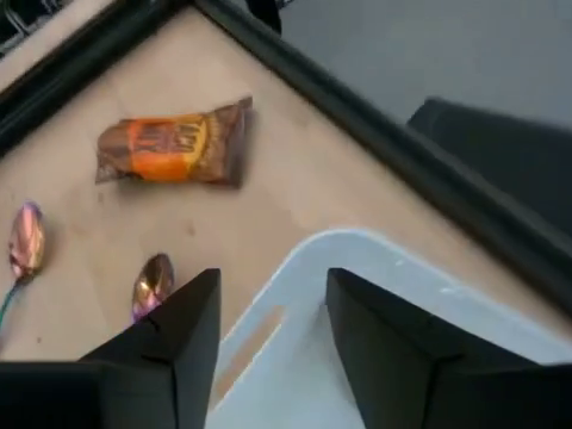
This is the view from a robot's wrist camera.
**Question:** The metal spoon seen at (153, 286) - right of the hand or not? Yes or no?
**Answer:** no

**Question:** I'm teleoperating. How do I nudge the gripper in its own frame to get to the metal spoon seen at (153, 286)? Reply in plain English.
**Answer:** The fingertips will meet the metal spoon seen at (153, 286) after a gripper-frame move of 0.063 m left, 0.072 m down and 0.118 m forward.

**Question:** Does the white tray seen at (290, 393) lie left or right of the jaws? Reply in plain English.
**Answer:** From what I can see, right.

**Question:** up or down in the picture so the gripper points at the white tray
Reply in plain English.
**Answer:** Down from the camera's view.

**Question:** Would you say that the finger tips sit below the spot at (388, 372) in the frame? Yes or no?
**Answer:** No.

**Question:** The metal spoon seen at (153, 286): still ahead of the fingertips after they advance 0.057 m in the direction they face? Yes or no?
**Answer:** yes

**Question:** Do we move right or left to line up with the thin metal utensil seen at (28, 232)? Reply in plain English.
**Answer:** Left for the thin metal utensil seen at (28, 232).

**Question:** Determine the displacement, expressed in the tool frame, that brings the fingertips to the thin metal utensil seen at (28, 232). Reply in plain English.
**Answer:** It's 0.178 m left, 0.065 m down and 0.188 m forward.

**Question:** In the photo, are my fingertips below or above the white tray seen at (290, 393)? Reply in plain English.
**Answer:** The fingertips appear above the white tray seen at (290, 393) in the photo.

